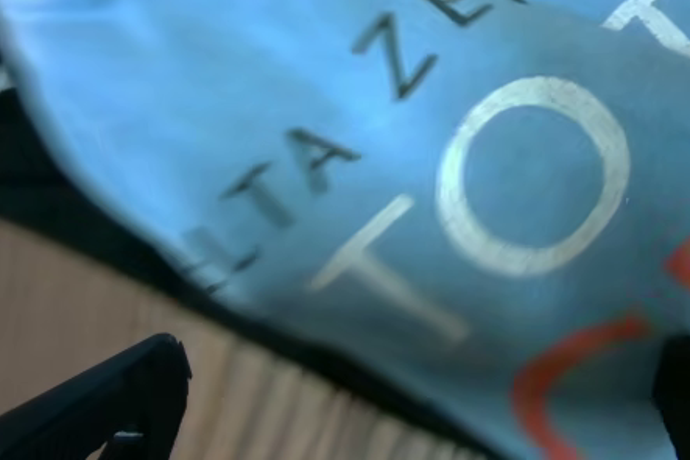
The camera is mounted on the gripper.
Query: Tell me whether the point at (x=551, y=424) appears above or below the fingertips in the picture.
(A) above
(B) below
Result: B
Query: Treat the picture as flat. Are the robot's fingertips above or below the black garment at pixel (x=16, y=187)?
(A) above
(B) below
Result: B
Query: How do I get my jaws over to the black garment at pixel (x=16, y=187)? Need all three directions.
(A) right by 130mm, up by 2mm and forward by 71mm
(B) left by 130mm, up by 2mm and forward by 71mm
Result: B
